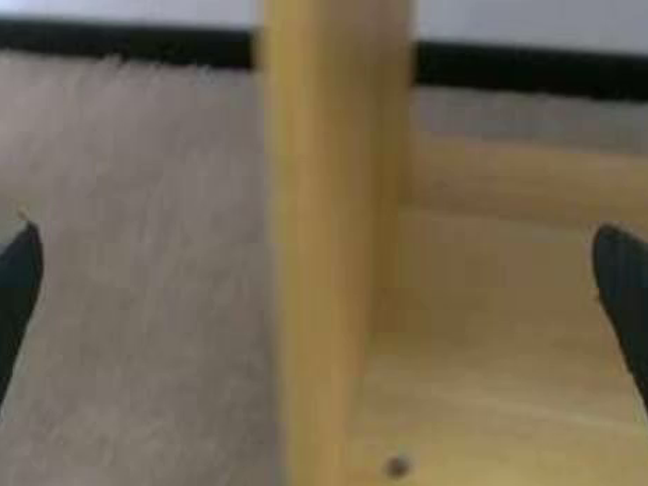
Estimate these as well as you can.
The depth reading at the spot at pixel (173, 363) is 72.4 centimeters.
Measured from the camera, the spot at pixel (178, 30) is 107.6 centimeters away.
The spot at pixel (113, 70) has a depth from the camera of 114.9 centimeters.
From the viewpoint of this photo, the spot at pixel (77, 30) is 111.8 centimeters away.
